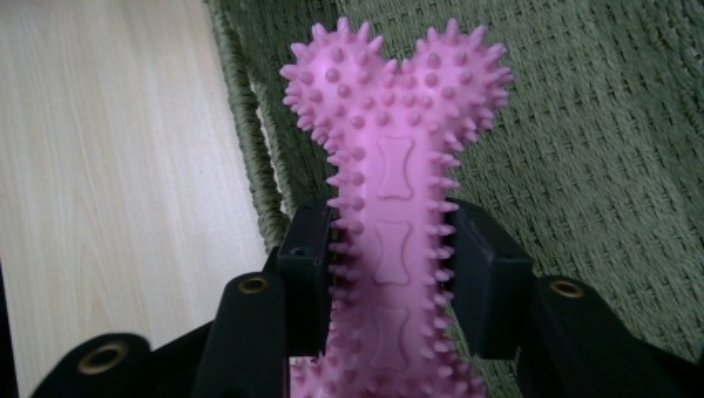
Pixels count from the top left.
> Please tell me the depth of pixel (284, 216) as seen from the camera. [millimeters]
139 millimeters
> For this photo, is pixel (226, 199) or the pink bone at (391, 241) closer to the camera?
the pink bone at (391, 241)
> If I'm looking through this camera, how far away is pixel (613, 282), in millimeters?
224 millimeters
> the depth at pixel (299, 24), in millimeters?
269 millimeters
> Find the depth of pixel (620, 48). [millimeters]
244 millimeters
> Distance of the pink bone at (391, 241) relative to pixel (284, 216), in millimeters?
72 millimeters
